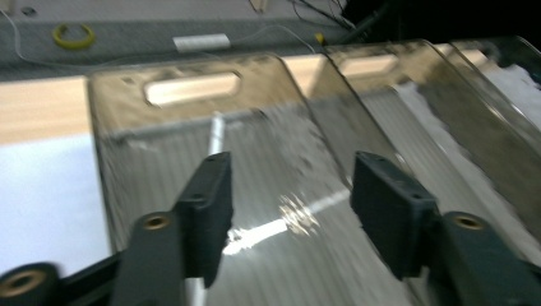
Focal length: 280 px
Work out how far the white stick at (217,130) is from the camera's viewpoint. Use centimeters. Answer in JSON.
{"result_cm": 28.0}
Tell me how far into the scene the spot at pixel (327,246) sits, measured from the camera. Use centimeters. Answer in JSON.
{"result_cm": 24.1}
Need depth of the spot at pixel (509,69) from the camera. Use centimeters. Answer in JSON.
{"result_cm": 41.2}
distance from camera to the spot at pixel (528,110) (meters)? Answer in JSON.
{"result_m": 0.402}
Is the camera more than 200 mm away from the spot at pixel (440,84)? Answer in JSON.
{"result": true}
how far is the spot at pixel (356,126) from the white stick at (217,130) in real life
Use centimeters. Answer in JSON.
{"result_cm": 13.5}
